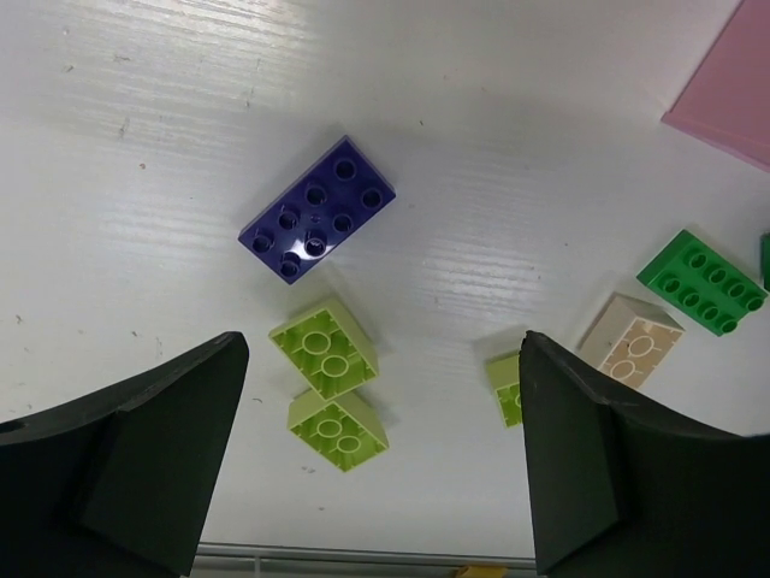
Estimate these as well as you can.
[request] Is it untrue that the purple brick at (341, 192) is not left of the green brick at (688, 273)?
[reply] yes
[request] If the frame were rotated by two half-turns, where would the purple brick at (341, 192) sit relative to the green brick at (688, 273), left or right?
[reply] left
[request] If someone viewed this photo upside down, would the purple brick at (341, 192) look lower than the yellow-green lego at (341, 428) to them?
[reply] yes
